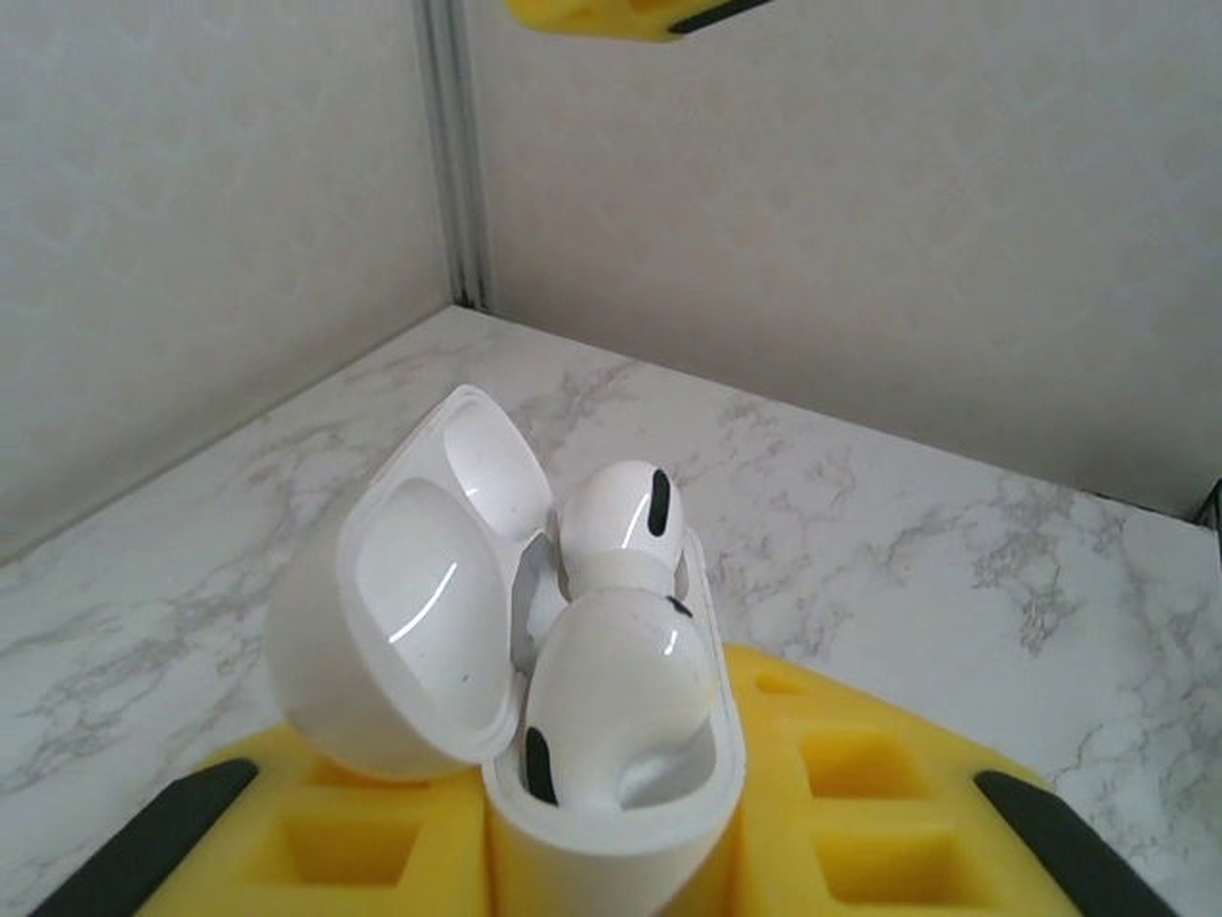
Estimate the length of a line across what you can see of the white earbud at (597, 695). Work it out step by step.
Real span ~ 1.5 cm
Edges: (533, 674), (698, 729)
Apparent span = sqrt((698 - 533)**2 + (729 - 674)**2) = 174 px
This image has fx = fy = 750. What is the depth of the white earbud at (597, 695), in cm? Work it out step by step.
Distance = focal length * real span / apparent span = 750 * 1.5 / 174 = 6.5 cm
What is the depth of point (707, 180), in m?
0.66
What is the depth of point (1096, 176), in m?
0.51
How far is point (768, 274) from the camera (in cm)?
67.8
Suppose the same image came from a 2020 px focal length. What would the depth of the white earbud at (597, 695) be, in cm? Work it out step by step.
Distance = focal length * real span / apparent span = 2020 * 1.5 / 174 = 17.4 cm
